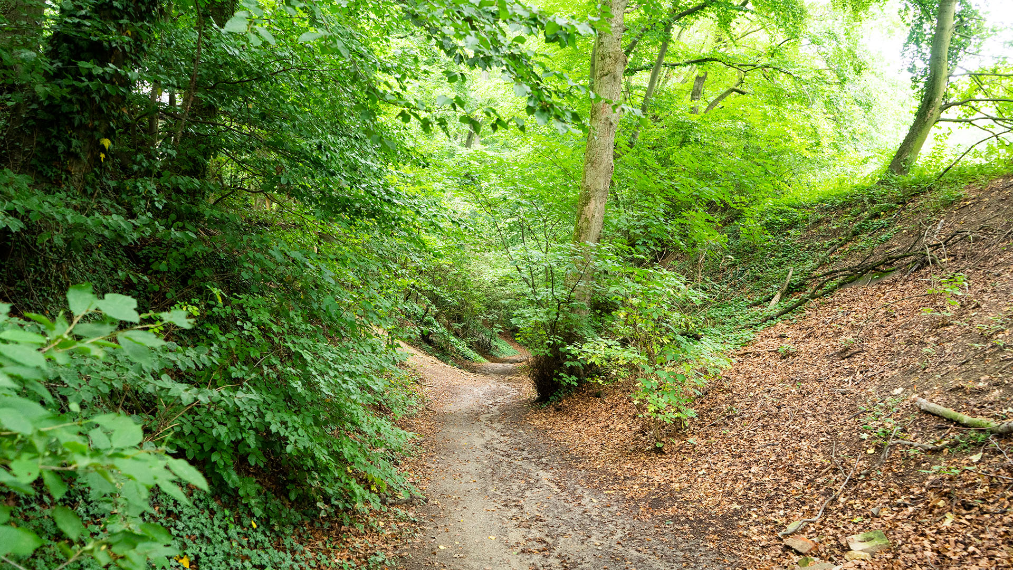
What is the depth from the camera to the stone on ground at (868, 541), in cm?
412.5
